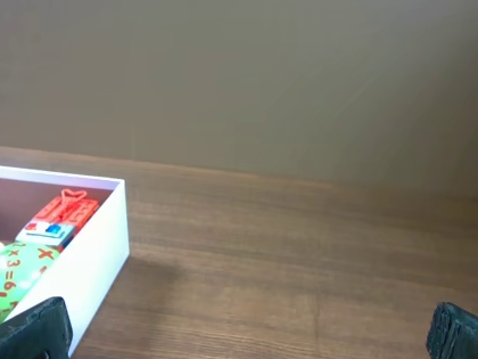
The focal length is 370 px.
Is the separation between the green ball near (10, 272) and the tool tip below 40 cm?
Yep.
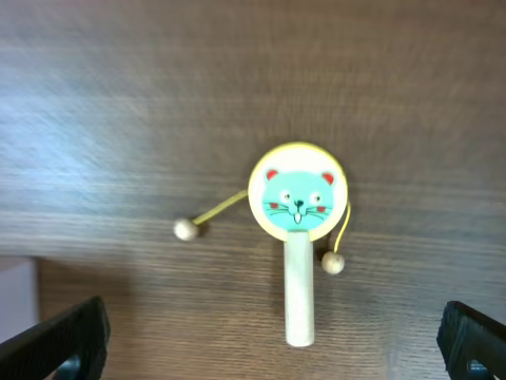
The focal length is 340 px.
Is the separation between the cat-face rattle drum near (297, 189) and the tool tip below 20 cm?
Yep.
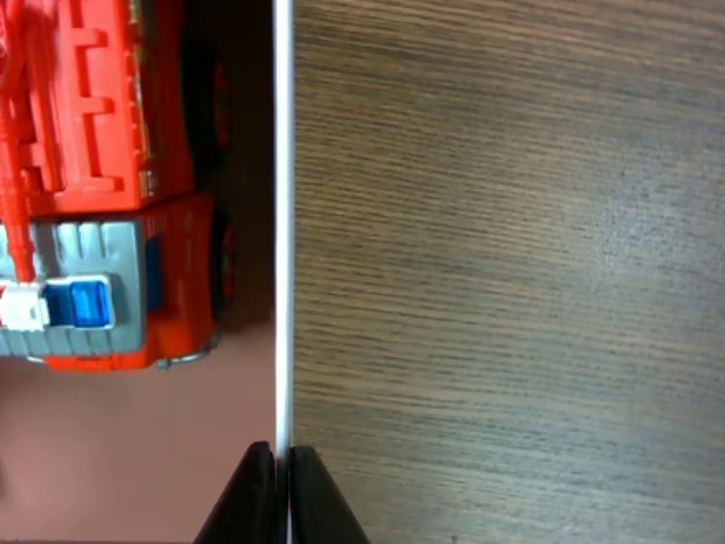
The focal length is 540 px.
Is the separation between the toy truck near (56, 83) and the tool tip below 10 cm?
Yep.
